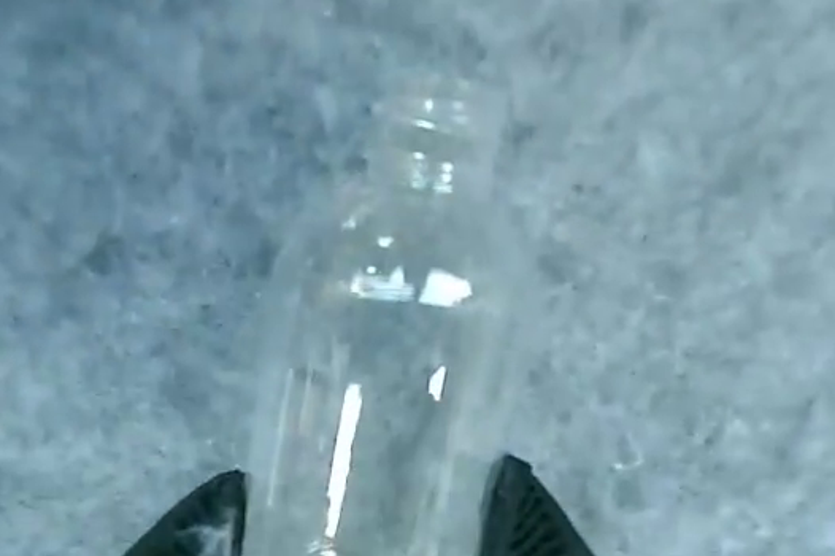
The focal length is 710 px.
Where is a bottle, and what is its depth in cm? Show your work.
Position in the image: (377, 418)
Endpoints: (261, 394), (495, 427)
Size in pixels = √((495 - 261)² + (427 - 394)²) = 236 px
True size ≈ 4.3 cm
Depth = focal length × true size / size in pixels = 710 × 4.3 / 236 = 12.9 cm
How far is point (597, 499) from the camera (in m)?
0.14
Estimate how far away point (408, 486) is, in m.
0.13
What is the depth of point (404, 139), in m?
0.12
